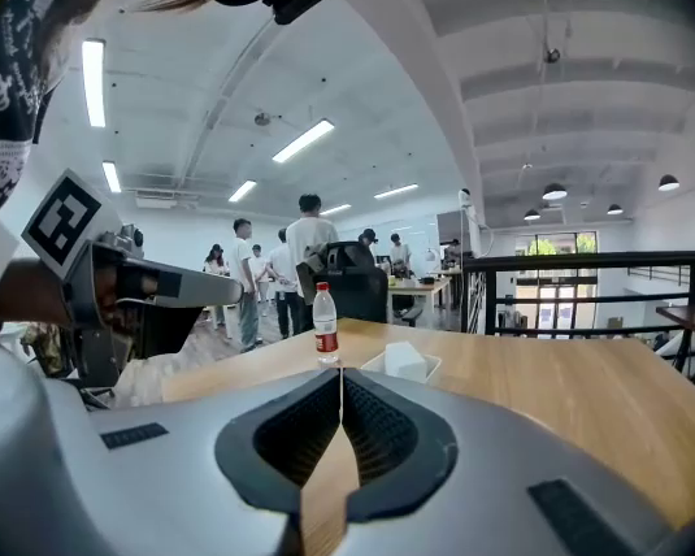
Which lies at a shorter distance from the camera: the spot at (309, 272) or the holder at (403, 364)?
holder at (403, 364)

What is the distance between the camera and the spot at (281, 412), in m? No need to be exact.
0.07

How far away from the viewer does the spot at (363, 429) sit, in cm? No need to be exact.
9

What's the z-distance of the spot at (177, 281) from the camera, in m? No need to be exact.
0.13

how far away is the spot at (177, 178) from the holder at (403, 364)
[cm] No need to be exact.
581

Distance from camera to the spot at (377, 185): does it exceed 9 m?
no

